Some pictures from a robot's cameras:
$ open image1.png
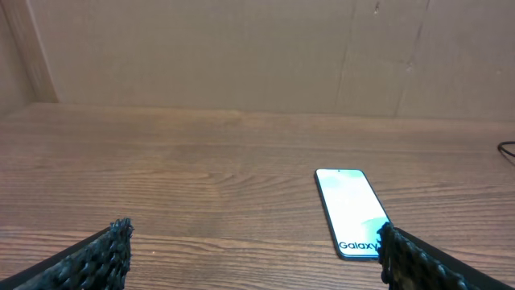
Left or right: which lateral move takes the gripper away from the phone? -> left
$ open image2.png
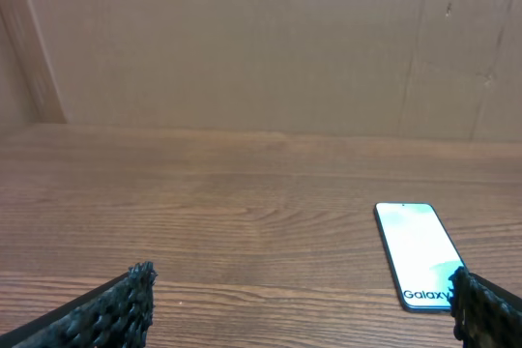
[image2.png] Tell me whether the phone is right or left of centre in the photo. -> right
